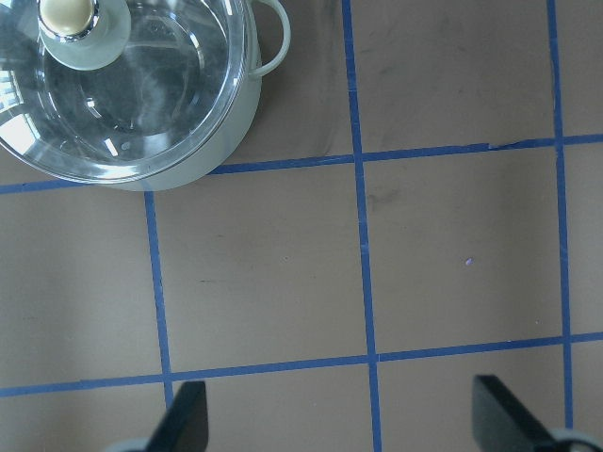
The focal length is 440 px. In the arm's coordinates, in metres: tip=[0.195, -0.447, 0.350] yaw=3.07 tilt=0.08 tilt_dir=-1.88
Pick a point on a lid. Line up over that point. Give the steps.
Lid: at (152, 88)
Going straight down, the gripper lands at: (309, 270)
Offset right in the image ≈ -0.159 m
Offset up in the image ≈ 0.195 m
Image right, in the arm's axes = (cos(yaw), sin(yaw)) = (cos(3.07), sin(3.07)) = (-0.997, 0.072)
Image up, in the arm's axes = (-sin(yaw), cos(yaw)) = (-0.072, -0.997)
Move = offset right × image right + offset up × image up = -0.159 × (-0.997, 0.072) + 0.195 × (-0.072, -0.997) = (0.144, -0.206) m
New position = tip + move = (0.195, -0.447) + (0.144, -0.206) = (0.339, -0.653) m
Distance to move = √(0.144² + (-0.206)²) = 0.251 m
Lined up before the move (within 0.02 m)? 0.251 ≥ 0.02, so no
